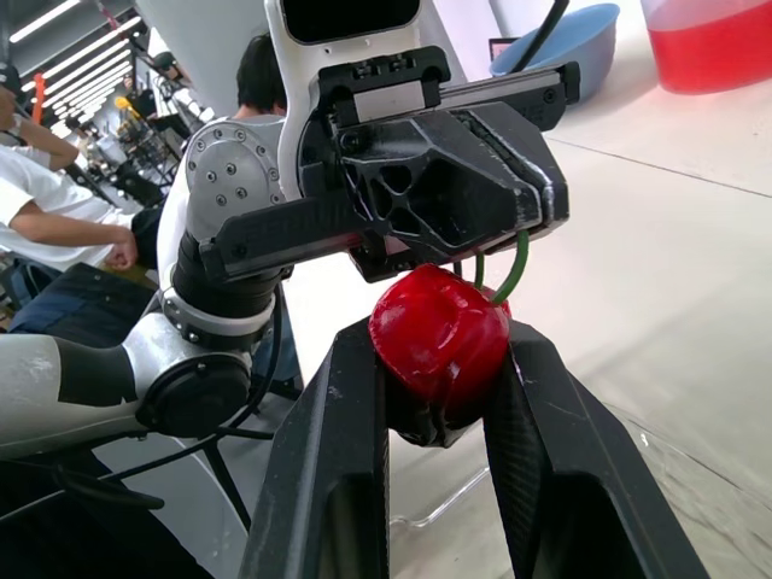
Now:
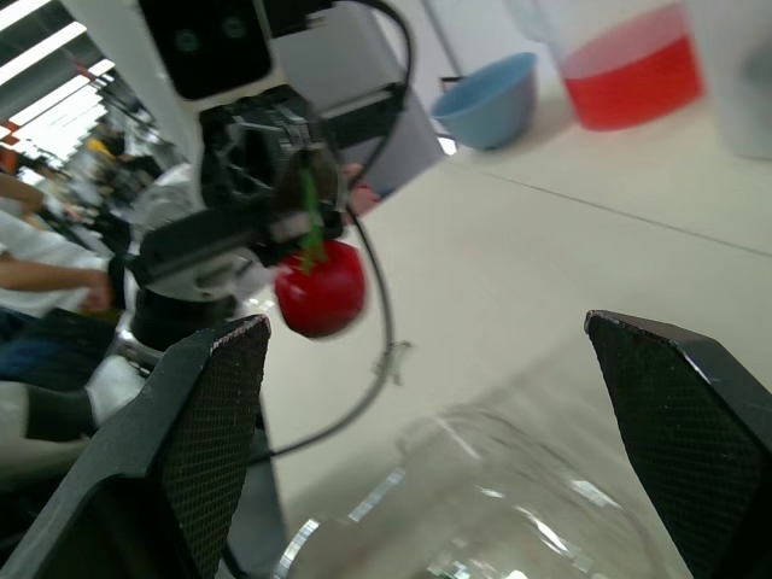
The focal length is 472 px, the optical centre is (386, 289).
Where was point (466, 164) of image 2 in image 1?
hidden
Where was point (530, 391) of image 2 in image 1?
[621, 380]
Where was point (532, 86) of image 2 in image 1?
[610, 41]
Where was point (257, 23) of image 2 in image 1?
moved
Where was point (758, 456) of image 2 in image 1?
on the gripper
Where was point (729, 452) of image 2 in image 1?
on the gripper
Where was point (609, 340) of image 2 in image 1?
on the gripper
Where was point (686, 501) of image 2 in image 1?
on the gripper
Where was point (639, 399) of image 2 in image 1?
on the gripper
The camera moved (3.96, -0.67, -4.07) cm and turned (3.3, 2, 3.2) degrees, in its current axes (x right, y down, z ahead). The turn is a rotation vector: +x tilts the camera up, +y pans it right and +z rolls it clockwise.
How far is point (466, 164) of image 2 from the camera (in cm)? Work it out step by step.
Same point in image 1: hidden, so can't triangulate
Depth by eye ≈ 73.0 cm
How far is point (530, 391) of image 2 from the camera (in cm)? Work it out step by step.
Same point in image 1: (621, 380)
Lens distortion: small
With the camera's turn undone = (621, 380) rotated by (-3.3, -2, -3.2) degrees = (609, 394)
Parallax in x = 609 − 530 = 79 px
Pixels from centre = 609 − 386 = 223 px
Depth = (focal length × move right − pixels from centre × move ahead) ÷ parallax = (472 × 3.96 − 223 × (-4.07)) ÷ 79 = (1869.12 − (-907.61)) ÷ 79 = 2776.73 ÷ 79 = 35.1 cm
